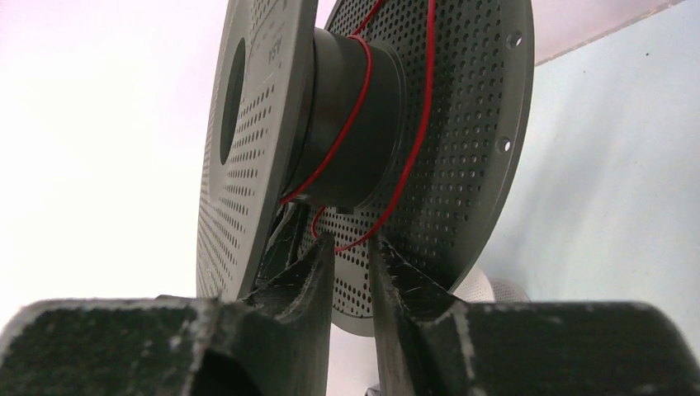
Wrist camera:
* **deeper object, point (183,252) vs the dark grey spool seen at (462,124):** point (183,252)
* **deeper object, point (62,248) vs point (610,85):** point (62,248)
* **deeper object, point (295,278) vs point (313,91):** point (313,91)
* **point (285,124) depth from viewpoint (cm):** 10
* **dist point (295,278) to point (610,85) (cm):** 56
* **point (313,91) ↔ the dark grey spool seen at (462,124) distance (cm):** 6
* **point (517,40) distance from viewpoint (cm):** 11
